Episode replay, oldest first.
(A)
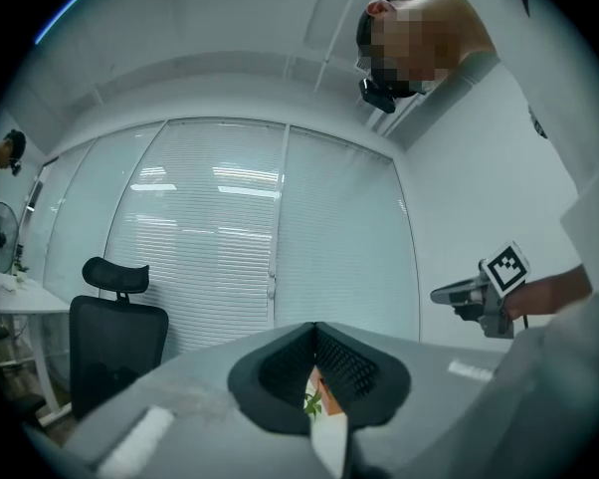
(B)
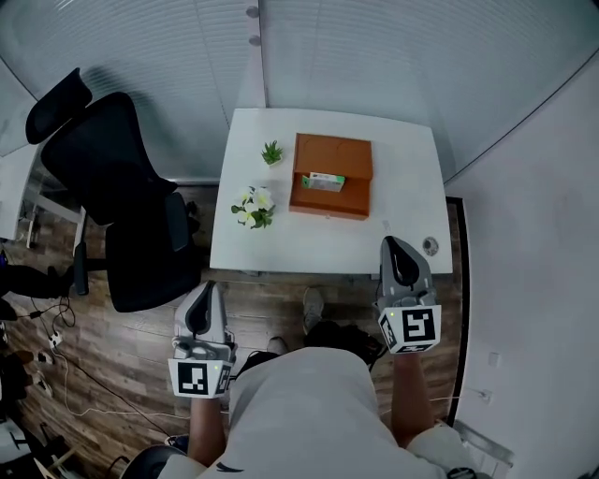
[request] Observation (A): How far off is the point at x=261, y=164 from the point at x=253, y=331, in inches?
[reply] 37.2
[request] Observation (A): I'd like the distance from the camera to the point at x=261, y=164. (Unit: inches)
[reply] 34.8
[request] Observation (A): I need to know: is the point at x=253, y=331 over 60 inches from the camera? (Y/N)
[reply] N.
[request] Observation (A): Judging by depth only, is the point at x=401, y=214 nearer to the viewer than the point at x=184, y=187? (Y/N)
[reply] N.
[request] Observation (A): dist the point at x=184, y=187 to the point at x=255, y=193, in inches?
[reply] 17.4
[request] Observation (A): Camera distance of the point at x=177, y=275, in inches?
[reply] 25.3
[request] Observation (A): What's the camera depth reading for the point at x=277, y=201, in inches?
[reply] 33.0
